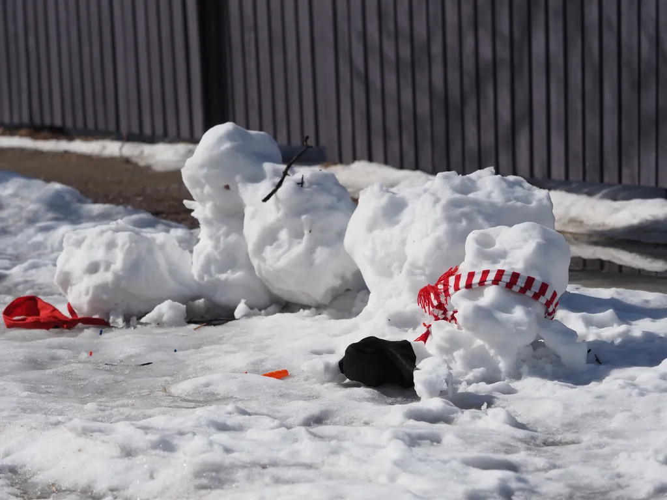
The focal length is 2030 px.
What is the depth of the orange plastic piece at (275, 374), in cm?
828.9
